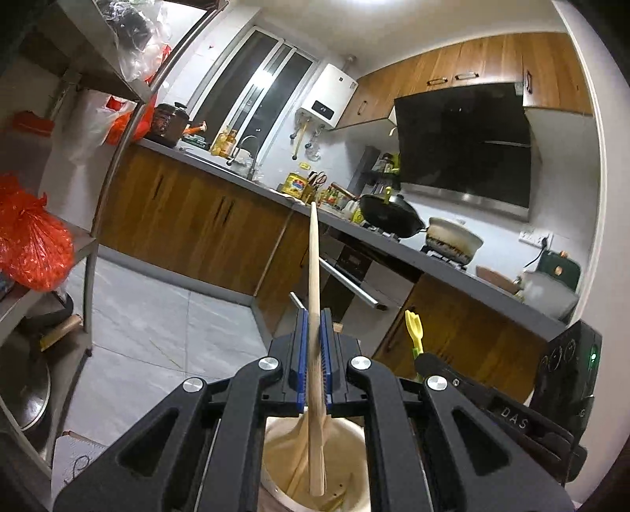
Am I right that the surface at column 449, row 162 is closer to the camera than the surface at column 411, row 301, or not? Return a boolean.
False

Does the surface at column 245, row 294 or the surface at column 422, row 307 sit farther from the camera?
The surface at column 245, row 294

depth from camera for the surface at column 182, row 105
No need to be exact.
Around 119 centimeters

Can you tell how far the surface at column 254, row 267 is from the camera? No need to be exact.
Around 157 centimeters

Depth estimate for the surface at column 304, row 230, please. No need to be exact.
Around 132 centimeters

